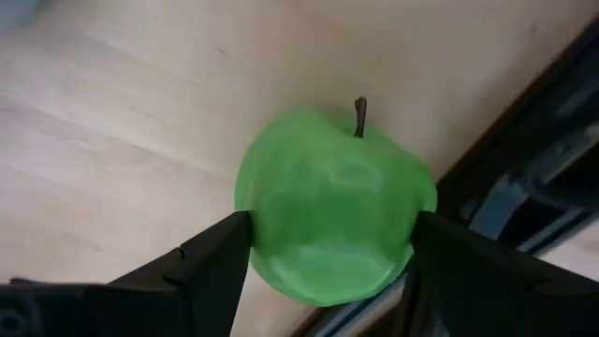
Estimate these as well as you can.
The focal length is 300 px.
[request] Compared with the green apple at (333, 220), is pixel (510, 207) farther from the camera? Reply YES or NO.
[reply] YES
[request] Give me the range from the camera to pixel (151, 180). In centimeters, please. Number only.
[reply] 15.4
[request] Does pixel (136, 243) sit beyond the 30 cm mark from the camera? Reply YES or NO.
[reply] NO
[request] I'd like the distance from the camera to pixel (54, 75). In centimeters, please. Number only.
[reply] 12.4
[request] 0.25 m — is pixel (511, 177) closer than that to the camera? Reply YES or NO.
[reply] YES
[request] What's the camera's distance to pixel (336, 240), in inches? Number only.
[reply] 3.5
